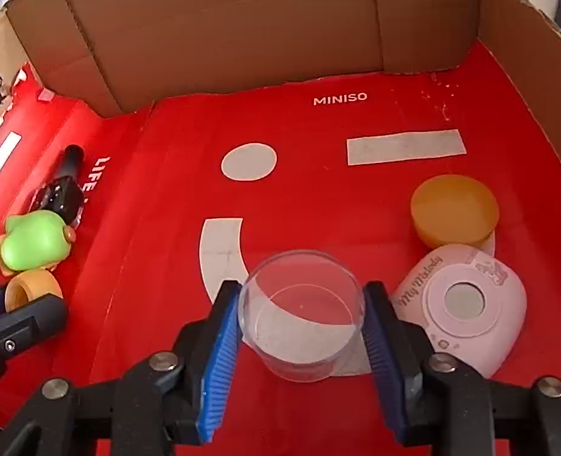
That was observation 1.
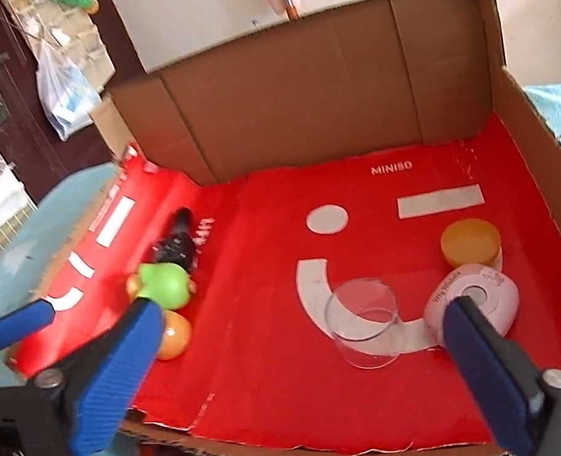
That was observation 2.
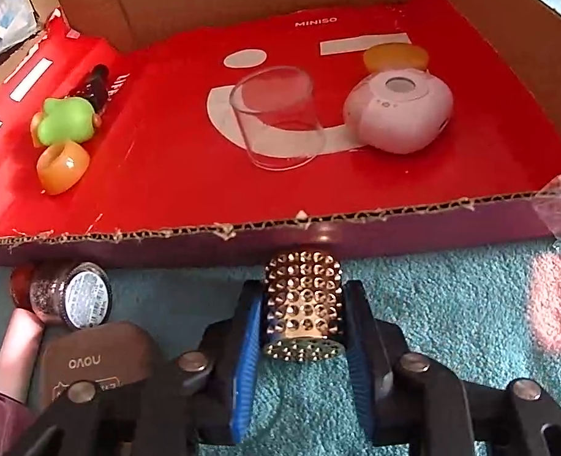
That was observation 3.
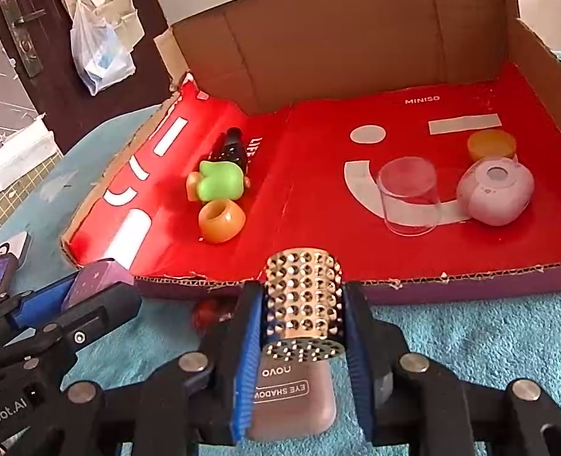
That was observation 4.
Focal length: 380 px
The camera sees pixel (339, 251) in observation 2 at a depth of 26 centimeters.
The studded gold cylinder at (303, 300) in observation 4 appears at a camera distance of 11 centimeters.
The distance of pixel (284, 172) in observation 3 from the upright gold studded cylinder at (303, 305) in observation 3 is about 8 centimeters.
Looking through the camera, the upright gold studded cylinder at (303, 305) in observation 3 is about 11 centimeters away.
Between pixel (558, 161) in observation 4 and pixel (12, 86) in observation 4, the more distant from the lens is pixel (12, 86) in observation 4.
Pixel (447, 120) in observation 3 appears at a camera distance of 15 centimeters.
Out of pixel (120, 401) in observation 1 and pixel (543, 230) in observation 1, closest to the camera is pixel (120, 401) in observation 1.
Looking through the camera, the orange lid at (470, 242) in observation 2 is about 20 centimeters away.
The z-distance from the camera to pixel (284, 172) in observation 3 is 17 centimeters.
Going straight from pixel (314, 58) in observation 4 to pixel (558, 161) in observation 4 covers 26 centimeters.
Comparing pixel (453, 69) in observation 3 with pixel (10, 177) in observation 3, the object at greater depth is pixel (10, 177) in observation 3.
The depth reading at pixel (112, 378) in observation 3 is 11 centimeters.
